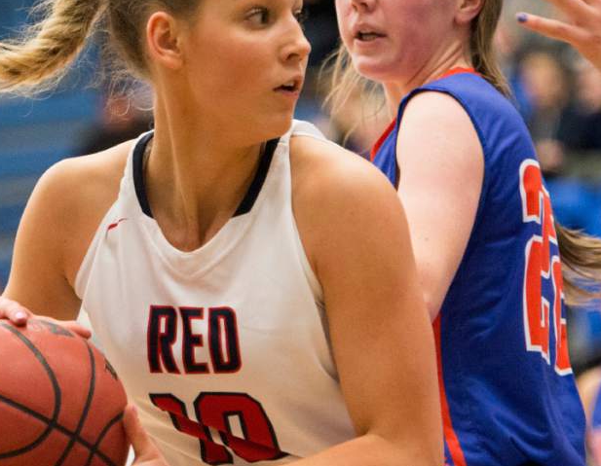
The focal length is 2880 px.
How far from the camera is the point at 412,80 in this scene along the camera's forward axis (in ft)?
21.4

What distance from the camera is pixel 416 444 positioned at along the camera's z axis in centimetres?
479

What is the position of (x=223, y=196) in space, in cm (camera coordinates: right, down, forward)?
(-14, -7, 535)

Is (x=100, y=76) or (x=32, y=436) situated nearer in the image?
(x=32, y=436)

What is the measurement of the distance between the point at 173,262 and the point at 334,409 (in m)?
0.40

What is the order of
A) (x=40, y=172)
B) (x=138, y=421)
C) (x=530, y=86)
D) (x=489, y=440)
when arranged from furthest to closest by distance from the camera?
(x=40, y=172) > (x=530, y=86) > (x=489, y=440) > (x=138, y=421)

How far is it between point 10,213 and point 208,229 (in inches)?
761

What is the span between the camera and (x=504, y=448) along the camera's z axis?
5.64 metres

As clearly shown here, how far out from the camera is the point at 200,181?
17.6 feet

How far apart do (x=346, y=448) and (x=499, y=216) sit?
126 cm

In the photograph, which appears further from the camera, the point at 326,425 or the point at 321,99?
the point at 321,99

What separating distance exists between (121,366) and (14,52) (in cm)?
71

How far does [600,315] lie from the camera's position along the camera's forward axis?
14479mm

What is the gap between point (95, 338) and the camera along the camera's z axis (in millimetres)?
5713

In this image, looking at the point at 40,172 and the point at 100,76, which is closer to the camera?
the point at 100,76

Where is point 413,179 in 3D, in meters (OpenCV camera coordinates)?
(0.23, -0.11, 5.76)

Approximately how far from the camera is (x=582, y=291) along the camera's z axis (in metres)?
7.00

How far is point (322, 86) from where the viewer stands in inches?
664

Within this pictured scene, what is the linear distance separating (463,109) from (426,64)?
1.89 feet

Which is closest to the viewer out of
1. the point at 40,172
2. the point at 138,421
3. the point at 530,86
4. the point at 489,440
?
the point at 138,421

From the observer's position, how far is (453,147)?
5.80m

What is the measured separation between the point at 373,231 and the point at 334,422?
532 millimetres

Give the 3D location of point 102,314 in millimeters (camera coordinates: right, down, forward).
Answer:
(-374, 155, 5438)
